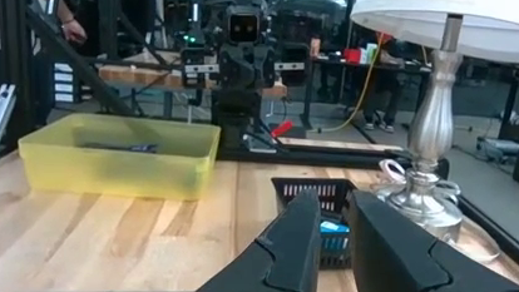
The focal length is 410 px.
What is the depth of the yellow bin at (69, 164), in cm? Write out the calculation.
True span ~ 25.0 cm
Opposite edges: (18, 148), (213, 163)
Span in pixels = sqrt((213 - 18)**2 + (163 - 148)**2) = 196 px
Distance = focal length * true span / span in pixels = 410 * 25.0 / 196 = 52.3 cm
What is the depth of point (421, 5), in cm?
41.1
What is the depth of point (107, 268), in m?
0.41
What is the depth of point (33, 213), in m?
0.49
